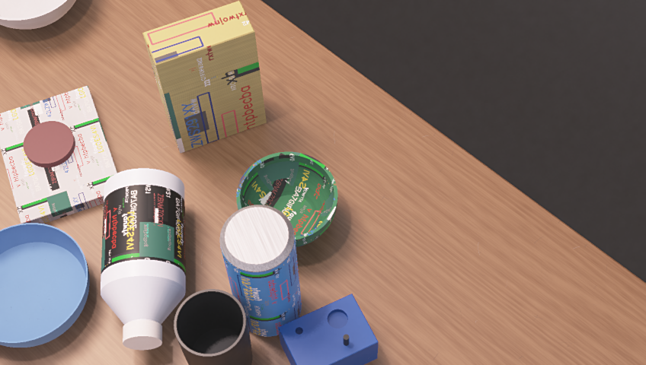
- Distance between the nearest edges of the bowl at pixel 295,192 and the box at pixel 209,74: 0.058 meters
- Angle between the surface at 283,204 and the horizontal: 0 degrees
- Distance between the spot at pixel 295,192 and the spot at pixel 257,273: 0.178 meters
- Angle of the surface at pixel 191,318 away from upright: 1 degree
